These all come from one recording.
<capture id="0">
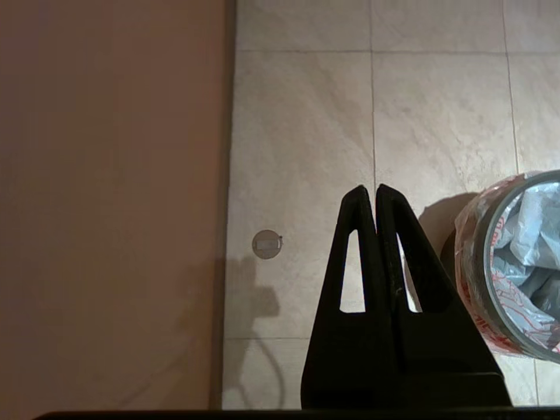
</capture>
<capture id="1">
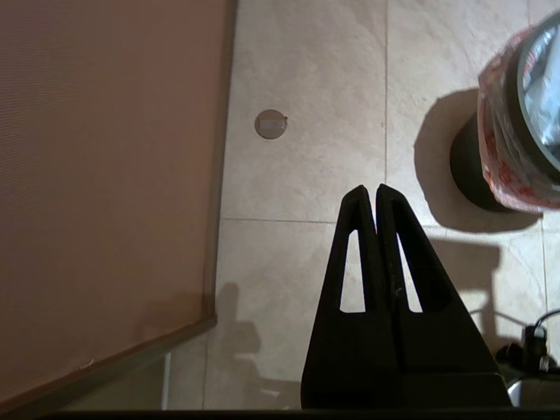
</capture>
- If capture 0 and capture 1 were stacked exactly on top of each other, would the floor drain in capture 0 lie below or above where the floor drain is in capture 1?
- below
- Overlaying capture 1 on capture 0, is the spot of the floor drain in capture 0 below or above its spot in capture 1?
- below
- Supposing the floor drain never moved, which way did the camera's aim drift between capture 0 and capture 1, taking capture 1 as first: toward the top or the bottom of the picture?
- the top
